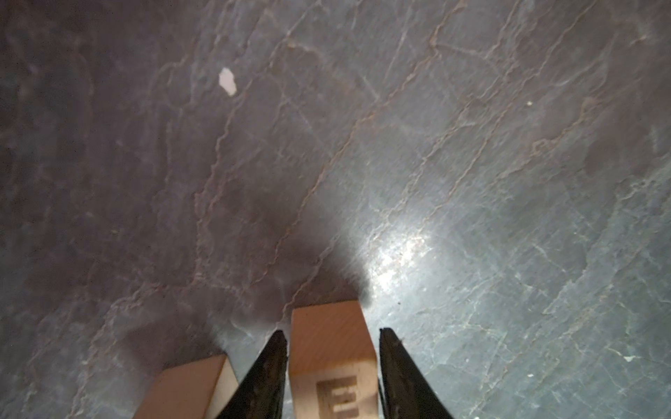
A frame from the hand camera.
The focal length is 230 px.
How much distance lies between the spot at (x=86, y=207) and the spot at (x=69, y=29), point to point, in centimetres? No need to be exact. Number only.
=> 5
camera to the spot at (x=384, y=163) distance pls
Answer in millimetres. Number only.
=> 91
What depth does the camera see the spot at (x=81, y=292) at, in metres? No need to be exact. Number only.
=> 0.09
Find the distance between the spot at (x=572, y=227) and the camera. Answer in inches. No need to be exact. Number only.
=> 4
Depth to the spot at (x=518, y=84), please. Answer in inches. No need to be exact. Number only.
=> 3
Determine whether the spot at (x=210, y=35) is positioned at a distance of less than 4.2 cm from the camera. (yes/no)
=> No.
